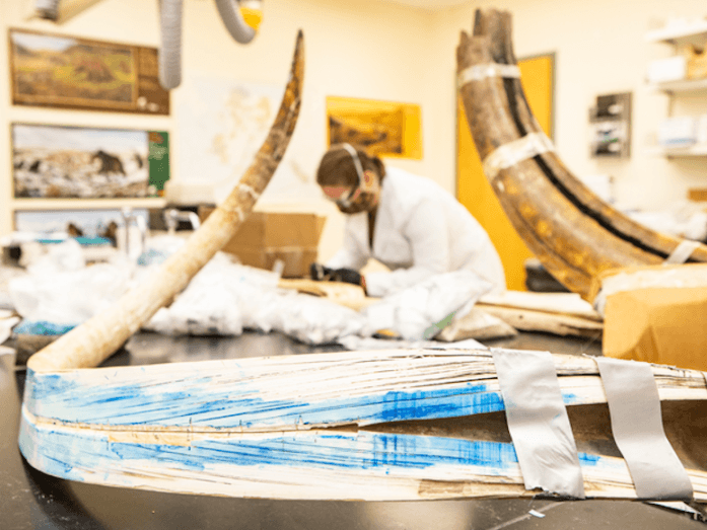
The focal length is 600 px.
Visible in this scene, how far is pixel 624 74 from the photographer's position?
16.2 feet

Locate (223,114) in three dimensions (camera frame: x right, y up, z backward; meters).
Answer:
(-1.12, 1.30, -5.20)

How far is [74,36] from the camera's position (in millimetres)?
4501

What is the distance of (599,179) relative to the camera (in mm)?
4805

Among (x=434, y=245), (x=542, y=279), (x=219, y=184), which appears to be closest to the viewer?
(x=434, y=245)

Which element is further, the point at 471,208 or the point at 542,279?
the point at 471,208

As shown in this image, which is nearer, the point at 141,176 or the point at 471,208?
the point at 141,176

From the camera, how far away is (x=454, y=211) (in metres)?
2.40

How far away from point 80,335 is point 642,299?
2.56ft

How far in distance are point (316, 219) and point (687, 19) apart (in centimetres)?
326

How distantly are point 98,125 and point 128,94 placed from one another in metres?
0.34

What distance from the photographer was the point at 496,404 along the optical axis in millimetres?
516

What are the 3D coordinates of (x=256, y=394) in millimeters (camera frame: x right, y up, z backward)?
(-84, -112, -520)

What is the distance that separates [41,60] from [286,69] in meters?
2.06

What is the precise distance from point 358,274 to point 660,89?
3.56 m

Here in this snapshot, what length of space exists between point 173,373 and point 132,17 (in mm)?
4978

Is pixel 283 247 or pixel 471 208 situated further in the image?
pixel 471 208

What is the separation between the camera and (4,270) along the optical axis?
198cm

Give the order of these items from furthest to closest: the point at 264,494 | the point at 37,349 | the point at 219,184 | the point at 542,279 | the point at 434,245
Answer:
the point at 219,184
the point at 542,279
the point at 434,245
the point at 37,349
the point at 264,494

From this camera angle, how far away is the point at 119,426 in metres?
0.55

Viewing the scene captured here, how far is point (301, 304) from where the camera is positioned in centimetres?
135

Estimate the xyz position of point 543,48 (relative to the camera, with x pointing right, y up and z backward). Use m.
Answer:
(1.74, 1.99, -5.53)

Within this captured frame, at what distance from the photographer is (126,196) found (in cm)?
479
